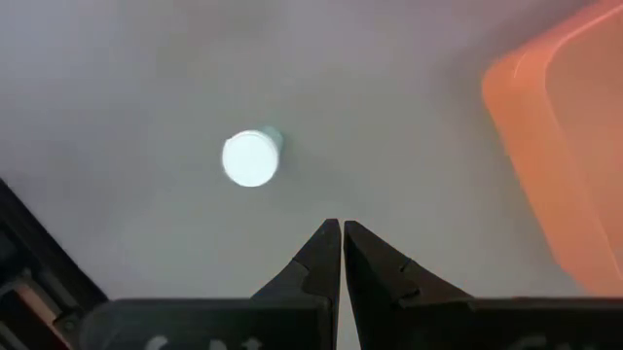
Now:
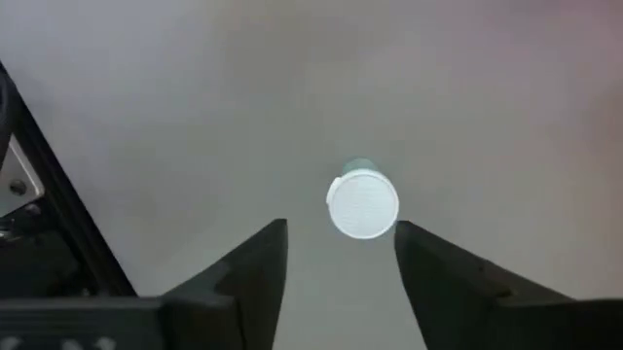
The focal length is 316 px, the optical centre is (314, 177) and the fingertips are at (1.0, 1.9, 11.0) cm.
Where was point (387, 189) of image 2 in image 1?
[269, 145]
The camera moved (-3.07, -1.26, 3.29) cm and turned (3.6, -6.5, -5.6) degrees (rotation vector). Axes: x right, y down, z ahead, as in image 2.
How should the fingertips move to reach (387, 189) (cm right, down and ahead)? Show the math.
In image 1: (269, 145)
Lens distortion: small
With the camera's turn undone = (269, 145) rotated by (-3.6, 6.5, 5.6) degrees = (308, 163)
Shift in x = 308 - 387 = -79 px
Pixels from centre = 308 - 314 = -6 px
Depth = (focal length * move right - pixels from centre * move ahead) / shift = (316 * (-3.07) - (-6) * 3.29) / (-79) = (-970.12 - (-19.74)) / (-79) = -950.38 / (-79) = 12.0 cm
Right of the camera = (x - centre x) * depth / focal length = (387 - 314) * 12.0 / 316 = 2.8 cm
Down from the camera = (y - centre y) * depth / focal length = (189 - 177) * 12.0 / 316 = 0.5 cm
From the fingertips = (right, down, depth) - fingertips = (2.8, 0.5, 12.0) - (1.0, 1.9, 11.0) = (1.8, -1.4, 1.0) cm
Would closing now pinch that exact spot? maybe
